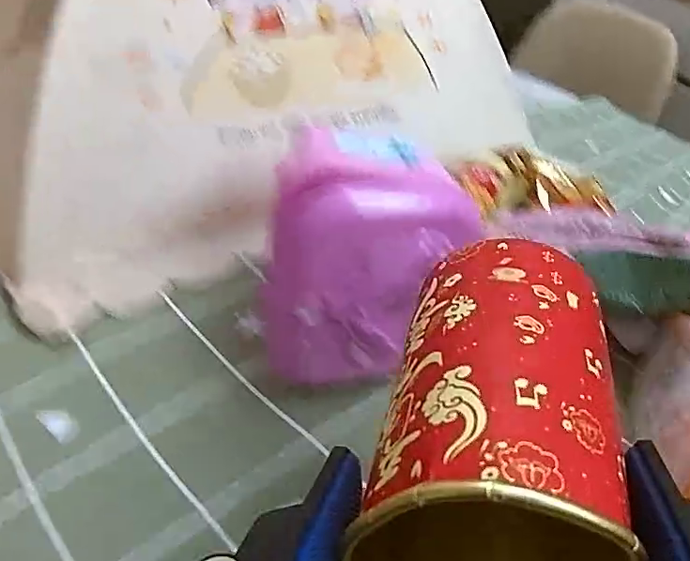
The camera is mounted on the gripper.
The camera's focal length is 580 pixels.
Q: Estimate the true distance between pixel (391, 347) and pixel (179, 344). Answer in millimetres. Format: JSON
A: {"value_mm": 95}
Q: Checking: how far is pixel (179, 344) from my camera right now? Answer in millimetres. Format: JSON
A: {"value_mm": 247}
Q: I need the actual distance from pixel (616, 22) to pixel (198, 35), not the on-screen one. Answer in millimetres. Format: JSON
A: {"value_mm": 1097}
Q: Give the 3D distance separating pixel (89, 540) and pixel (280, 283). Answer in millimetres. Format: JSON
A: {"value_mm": 112}
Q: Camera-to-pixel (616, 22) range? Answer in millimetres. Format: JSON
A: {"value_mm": 1065}
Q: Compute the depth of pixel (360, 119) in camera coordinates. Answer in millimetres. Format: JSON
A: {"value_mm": 342}
